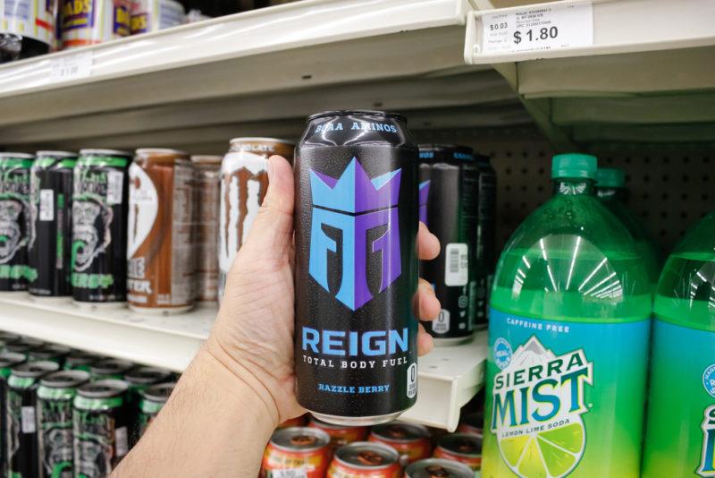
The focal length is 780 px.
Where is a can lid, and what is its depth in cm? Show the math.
Location: (367, 455)
Endpoints: (335, 453), (399, 456)
Size in the image = sqrt((399 - 335)^2 + (456 - 453)^2) = 64 px
Physical size ≈ 5.1 cm
Distance from the camera = focal length * physical size / size in the image = 780 * 5.1 / 64 = 62.2 cm
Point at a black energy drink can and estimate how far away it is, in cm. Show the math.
Location: (357, 267)
Endpoints: (357, 111), (357, 422)
Size in the image = 422 - 111 = 311 px
Physical size ≈ 18.9 cm
Distance from the camera = focal length * physical size / size in the image = 780 * 18.9 / 311 = 47.4 cm
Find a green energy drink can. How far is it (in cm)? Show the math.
Location: (99, 226)
Endpoints: (97, 303), (101, 149)
Size in the image = sqrt((101 - 97)^2 + (303 - 149)^2) = 154 px
Physical size ≈ 14.2 cm
Distance from the camera = focal length * physical size / size in the image = 780 * 14.2 / 154 = 71.9 cm
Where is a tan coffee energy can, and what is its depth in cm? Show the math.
Location: (161, 232)
Endpoints: (161, 149), (161, 312)
Size in the image = 312 - 149 = 163 px
Physical size ≈ 14.7 cm
Distance from the camera = focal length * physical size / size in the image = 780 * 14.7 / 163 = 70.3 cm
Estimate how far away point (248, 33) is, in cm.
57.8
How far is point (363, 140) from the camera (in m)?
0.476
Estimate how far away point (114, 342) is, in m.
0.690
